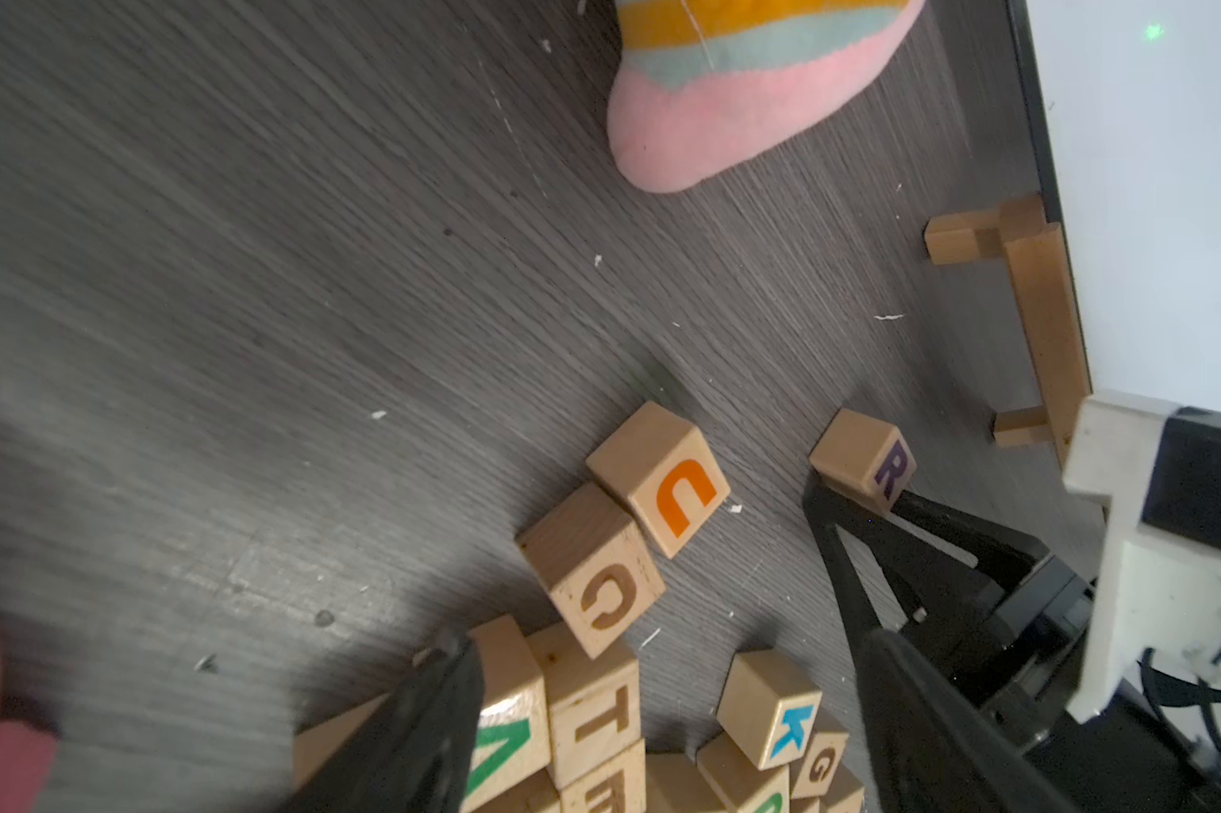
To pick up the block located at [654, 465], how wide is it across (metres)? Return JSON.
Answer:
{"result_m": 0.038}
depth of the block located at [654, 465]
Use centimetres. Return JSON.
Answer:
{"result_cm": 15.5}
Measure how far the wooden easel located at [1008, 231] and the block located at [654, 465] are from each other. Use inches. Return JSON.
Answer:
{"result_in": 7.0}
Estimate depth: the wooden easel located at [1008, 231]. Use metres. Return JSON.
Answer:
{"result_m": 0.221}
